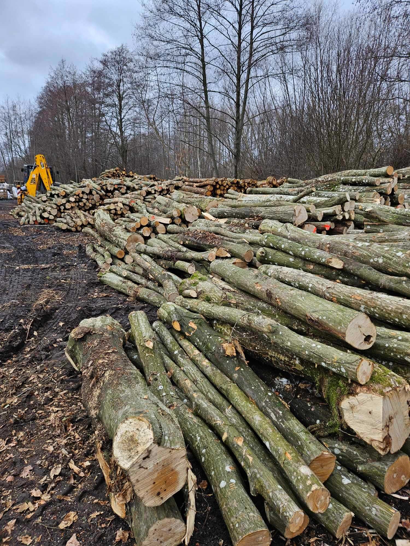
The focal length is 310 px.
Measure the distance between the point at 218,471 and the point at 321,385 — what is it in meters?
1.16

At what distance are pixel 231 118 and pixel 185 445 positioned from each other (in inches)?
610

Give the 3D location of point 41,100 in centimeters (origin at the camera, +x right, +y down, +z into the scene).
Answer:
(-1844, -1945, 3453)

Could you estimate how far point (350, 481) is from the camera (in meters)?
2.36

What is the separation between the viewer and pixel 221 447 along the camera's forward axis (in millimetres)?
2547

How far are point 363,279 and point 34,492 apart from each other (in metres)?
3.94

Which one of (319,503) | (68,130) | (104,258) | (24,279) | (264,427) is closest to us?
(319,503)

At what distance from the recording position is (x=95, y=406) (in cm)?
278

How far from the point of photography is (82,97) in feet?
100

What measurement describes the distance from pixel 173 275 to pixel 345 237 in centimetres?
309

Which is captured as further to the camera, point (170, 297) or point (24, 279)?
point (24, 279)

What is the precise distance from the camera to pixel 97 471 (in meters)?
2.66

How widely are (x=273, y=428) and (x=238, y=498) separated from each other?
1.95 feet

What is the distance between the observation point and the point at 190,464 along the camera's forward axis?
8.37ft

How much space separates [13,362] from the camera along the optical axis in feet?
13.6

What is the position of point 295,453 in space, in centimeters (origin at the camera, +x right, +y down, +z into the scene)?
(68, 136, 232)

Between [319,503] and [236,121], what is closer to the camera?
[319,503]

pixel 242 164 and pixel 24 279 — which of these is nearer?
pixel 24 279

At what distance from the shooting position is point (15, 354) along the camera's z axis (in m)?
4.32

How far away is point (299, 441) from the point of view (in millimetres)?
2453

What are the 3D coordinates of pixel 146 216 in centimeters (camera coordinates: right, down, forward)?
(-170, -164, 887)

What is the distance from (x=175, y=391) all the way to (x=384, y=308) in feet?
7.44

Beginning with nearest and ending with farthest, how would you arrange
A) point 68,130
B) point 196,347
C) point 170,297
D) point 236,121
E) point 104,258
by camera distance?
point 196,347, point 170,297, point 104,258, point 236,121, point 68,130
